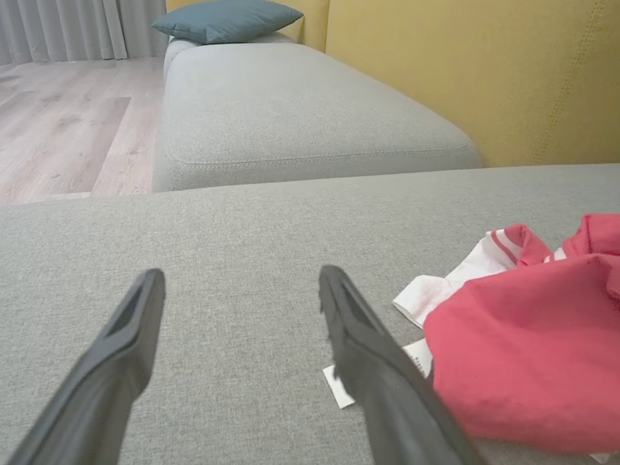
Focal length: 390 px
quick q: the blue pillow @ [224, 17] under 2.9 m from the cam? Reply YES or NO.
YES
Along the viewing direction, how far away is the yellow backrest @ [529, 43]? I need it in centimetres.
68.6 cm
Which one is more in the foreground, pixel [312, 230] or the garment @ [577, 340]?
the garment @ [577, 340]
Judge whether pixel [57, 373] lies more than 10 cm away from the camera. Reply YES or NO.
YES
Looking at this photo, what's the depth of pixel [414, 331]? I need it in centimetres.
26.5 cm
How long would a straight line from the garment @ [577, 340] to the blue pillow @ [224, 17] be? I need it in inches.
66.4 in
